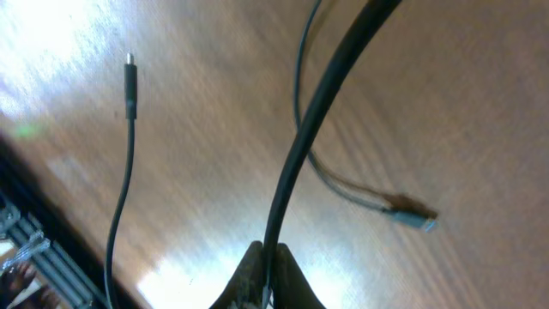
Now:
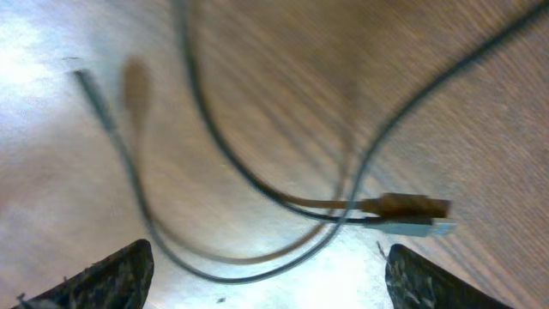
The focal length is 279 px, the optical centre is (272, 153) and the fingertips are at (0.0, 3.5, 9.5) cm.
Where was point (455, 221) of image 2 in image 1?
[437, 224]
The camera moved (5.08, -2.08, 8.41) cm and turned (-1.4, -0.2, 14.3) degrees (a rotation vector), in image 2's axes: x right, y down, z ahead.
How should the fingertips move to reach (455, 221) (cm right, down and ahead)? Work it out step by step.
In image 1: (437, 224)
Lens distortion: small
With the camera's turn undone = (437, 224) rotated by (1.4, 0.2, -14.3) degrees = (449, 174)
Disparity in y = 174 - 221 = -47 px
Pixels from centre = 174 - 153 = 21 px
Depth = (focal length * move down - pixels from centre * move ahead) / disparity = (279 * (-2.08) - 21 * 8.41) / (-47) = (-580.32 - 176.61) / (-47) = -756.93 / (-47) = 16.1 cm
Right of the camera ≈ 10.7 cm
Down from the camera ≈ 4.0 cm
Offset = (right, down, depth) - fingertips = (10.7, 4.0, 16.1) - (0.0, 3.5, 9.5) = (10.7, 0.5, 6.6) cm
If I closed now, would that point be between the fingertips? no
